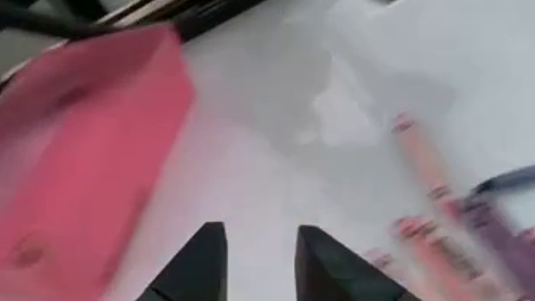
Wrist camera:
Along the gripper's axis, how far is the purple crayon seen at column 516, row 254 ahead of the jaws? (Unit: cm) approximately 15.2cm
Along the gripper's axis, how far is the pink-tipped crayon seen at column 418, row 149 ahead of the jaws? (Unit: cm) approximately 24.1cm
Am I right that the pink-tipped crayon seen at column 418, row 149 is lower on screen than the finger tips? no
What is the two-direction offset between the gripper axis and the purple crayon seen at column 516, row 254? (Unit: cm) 15.9cm right and 9.3cm down
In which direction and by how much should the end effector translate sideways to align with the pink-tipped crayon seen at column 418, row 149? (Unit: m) 0.134m right
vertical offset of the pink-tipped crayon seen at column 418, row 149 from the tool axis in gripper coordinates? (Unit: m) 0.063m down
